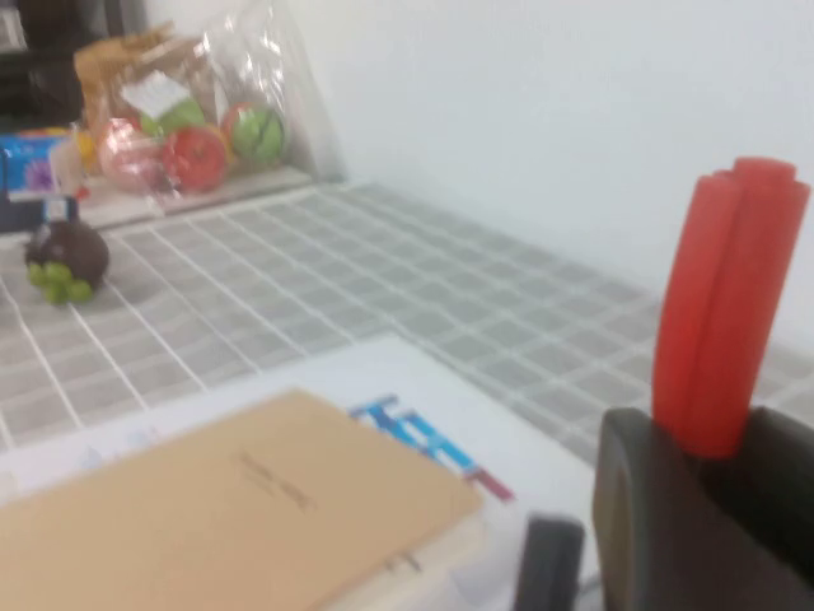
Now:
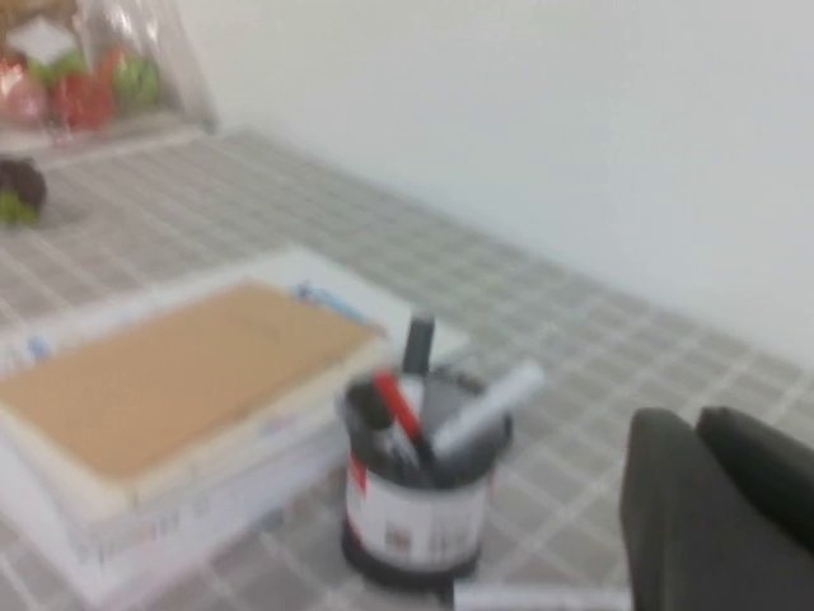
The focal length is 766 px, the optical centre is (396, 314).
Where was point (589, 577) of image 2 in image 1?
out of view
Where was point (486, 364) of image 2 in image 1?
hidden
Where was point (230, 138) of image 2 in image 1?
[356, 192]
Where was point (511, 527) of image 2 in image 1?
out of view
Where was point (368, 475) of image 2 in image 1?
out of view
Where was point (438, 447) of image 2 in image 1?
out of view
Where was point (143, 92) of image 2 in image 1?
[263, 146]
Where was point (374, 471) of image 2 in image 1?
out of view
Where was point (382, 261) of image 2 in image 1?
[522, 350]
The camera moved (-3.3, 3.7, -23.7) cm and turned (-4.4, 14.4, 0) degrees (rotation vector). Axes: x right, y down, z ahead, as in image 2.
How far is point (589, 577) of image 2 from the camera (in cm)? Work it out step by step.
Same point in image 1: out of view, so can't triangulate
Depth by eye ≈ 44.8 cm
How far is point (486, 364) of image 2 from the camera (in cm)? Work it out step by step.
Same point in image 1: hidden, so can't triangulate
Depth by eye ≈ 63.0 cm
